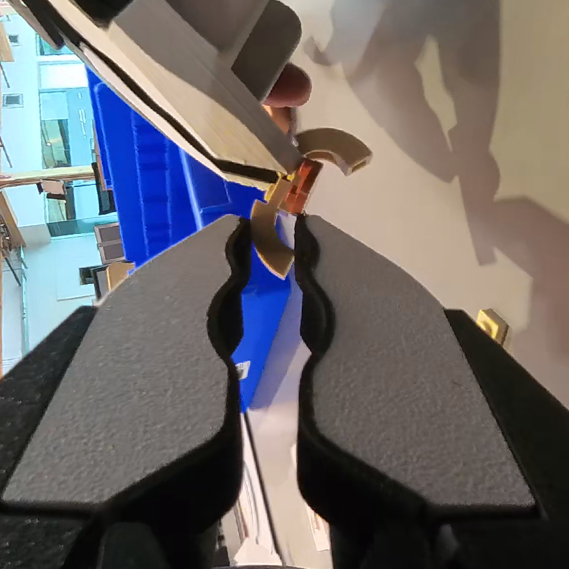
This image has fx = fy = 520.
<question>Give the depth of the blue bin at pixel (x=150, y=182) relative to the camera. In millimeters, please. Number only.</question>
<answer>484</answer>
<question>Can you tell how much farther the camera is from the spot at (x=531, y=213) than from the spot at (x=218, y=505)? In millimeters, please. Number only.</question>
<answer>52</answer>
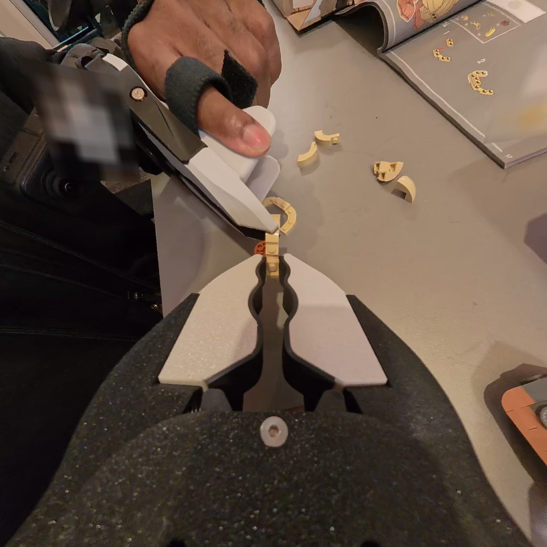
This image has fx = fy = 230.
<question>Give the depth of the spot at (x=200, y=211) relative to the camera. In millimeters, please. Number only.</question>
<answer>248</answer>
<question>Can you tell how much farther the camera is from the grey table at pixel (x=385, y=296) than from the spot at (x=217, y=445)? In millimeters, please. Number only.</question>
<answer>116</answer>
